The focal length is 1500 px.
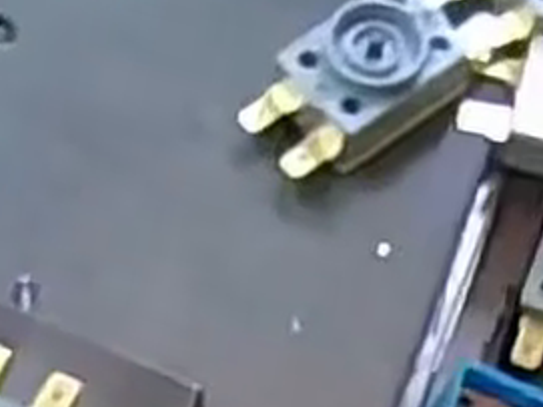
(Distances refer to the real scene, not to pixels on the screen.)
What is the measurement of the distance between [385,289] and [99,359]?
70mm

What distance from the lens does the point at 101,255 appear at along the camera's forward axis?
1.103 feet

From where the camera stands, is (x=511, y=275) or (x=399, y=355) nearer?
(x=399, y=355)

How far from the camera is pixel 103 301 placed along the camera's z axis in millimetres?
330

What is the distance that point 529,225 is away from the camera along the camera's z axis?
1.196 feet

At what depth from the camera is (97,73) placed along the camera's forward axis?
35.8 centimetres

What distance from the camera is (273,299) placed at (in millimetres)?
331

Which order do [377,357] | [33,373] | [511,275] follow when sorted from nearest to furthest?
[33,373] → [377,357] → [511,275]

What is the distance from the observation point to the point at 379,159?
34.7cm

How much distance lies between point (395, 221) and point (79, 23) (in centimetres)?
9.2

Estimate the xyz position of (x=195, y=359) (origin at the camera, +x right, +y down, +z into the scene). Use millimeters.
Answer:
(-16, 34, 323)

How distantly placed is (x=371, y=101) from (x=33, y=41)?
0.086 m

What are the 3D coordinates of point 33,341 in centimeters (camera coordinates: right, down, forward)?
(-4.8, 2.8, 29.8)

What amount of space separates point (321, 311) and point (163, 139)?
5.6 cm

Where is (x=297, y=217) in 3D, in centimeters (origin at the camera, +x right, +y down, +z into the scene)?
(0.6, 0.3, 33.9)

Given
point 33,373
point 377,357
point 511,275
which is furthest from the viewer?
point 511,275

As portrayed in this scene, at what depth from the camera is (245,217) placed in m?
0.339

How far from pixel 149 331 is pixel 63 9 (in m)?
0.089

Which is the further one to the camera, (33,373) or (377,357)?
(377,357)

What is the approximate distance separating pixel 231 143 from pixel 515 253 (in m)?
0.076

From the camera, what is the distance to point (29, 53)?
359mm

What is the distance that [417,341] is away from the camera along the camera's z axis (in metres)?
0.328
